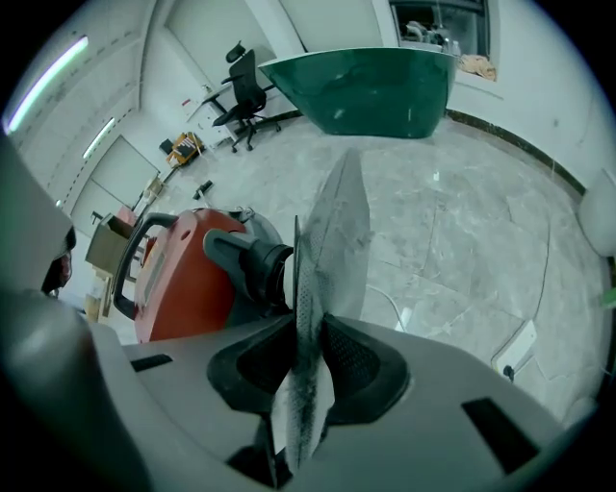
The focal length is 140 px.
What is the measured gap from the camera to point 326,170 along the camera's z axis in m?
0.756

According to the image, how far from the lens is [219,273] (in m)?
0.121

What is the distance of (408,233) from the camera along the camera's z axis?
18.34 inches

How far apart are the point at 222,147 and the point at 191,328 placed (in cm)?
290.9

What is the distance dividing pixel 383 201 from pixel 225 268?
24.44 inches

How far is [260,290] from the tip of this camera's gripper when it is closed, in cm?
4.0

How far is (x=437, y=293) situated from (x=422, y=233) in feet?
0.712

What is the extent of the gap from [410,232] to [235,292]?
56.3 centimetres

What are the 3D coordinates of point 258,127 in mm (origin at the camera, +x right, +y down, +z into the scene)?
(-613, -1489, 1461)

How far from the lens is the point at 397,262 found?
439 millimetres

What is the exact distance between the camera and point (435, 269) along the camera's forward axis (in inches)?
15.08

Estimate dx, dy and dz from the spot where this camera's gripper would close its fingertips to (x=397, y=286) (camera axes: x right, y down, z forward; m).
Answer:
(0.288, 0.073, 0.303)

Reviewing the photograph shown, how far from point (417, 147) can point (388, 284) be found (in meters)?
0.814

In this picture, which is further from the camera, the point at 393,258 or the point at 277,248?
the point at 393,258

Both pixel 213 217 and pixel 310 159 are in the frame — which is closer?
pixel 213 217

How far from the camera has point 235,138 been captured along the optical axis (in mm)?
1627

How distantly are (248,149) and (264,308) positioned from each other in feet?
5.680

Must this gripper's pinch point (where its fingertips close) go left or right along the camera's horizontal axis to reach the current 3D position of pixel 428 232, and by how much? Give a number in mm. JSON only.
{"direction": "right", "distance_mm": 445}

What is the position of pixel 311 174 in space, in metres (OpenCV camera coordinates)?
(0.020, -0.415, 0.783)

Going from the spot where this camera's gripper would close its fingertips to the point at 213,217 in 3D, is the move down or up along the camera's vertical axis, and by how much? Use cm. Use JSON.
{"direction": "up", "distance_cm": 8.8}

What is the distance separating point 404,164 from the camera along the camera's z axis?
0.599m

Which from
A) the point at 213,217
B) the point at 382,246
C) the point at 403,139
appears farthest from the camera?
the point at 403,139

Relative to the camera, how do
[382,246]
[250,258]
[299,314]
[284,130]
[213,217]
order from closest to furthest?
1. [299,314]
2. [250,258]
3. [213,217]
4. [382,246]
5. [284,130]

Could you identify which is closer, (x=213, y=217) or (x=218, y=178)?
(x=213, y=217)

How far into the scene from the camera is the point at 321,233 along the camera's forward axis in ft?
0.356

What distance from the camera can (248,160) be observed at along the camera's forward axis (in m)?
1.213

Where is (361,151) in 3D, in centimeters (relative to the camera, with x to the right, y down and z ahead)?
(31.5, -56.4, 74.0)
